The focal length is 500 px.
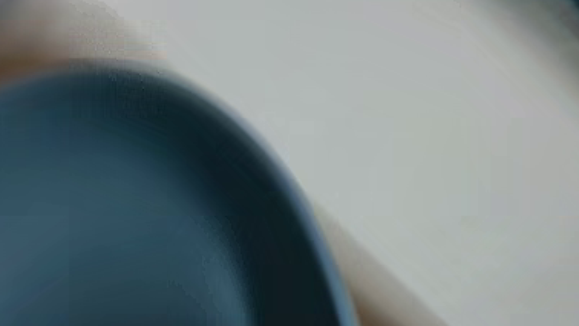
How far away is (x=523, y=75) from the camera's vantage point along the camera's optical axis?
0.518m

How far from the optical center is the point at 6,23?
0.673 metres

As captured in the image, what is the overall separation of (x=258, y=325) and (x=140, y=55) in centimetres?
60.1

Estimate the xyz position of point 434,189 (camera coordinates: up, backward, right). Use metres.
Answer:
(-0.031, -0.583, 0.175)

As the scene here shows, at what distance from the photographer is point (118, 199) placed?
137 mm

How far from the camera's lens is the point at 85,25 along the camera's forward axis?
0.683m

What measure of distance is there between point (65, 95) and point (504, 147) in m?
0.506

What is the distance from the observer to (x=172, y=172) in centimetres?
13.5

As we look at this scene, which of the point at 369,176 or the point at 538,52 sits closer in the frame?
the point at 538,52

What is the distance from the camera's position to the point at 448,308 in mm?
618

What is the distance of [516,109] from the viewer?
1.731ft

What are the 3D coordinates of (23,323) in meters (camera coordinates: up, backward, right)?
(-0.041, -0.135, -0.067)

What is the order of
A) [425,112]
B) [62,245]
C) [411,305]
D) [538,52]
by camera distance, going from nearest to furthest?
[62,245] → [538,52] → [425,112] → [411,305]

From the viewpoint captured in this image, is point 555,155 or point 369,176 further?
point 369,176

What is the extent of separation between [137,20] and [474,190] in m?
0.461

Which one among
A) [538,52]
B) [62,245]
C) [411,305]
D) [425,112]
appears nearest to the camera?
[62,245]

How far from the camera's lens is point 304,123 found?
0.619 m

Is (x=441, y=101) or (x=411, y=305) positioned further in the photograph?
(x=411, y=305)

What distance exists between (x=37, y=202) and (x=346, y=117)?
0.482 m

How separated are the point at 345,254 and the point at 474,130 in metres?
0.231

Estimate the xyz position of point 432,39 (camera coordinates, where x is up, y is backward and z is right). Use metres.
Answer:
(0.137, -0.543, 0.159)

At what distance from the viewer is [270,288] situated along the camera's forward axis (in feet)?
0.395

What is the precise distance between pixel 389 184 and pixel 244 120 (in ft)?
0.653
